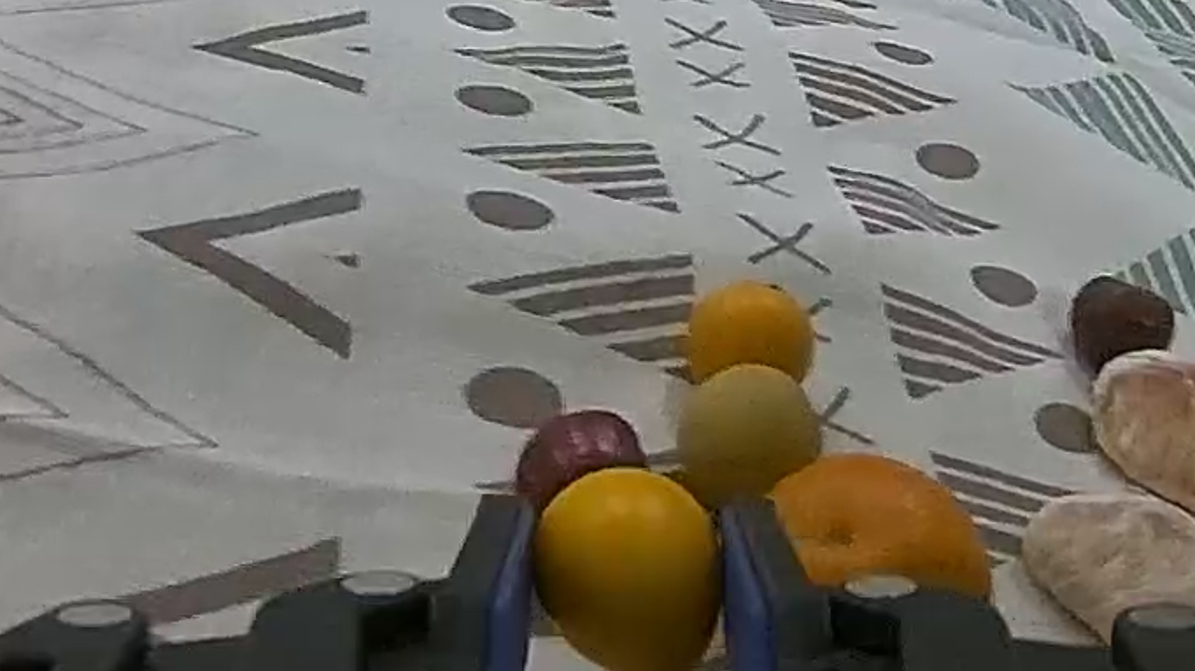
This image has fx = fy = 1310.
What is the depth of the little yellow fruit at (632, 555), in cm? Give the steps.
Actual span: about 2.2 cm
Opposite edges: (596, 663), (659, 475)
Apparent span = sqrt((659 - 596)^2 + (663 - 475)^2) = 198 px
Depth = focal length * actual span / apparent span = 1310 * 2.2 / 198 = 14.6 cm
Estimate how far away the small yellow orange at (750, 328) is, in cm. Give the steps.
Actual span: about 2.4 cm
Opposite edges: (687, 330), (811, 327)
Apparent span = sqrt((811 - 687)^2 + (330 - 327)^2) = 124 px
Depth = focal length * actual span / apparent span = 1310 * 2.4 / 124 = 25.4 cm
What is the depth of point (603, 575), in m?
0.13
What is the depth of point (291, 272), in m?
0.25
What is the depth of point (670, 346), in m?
0.27
